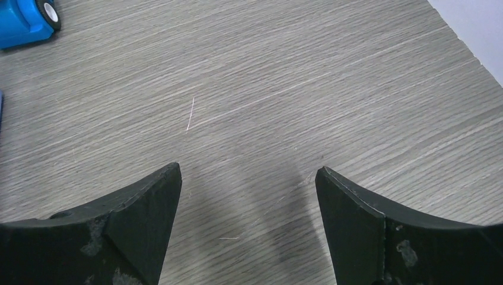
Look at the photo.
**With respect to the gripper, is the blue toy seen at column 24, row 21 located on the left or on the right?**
Left.

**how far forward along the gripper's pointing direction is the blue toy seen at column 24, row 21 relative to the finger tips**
11.7 centimeters.

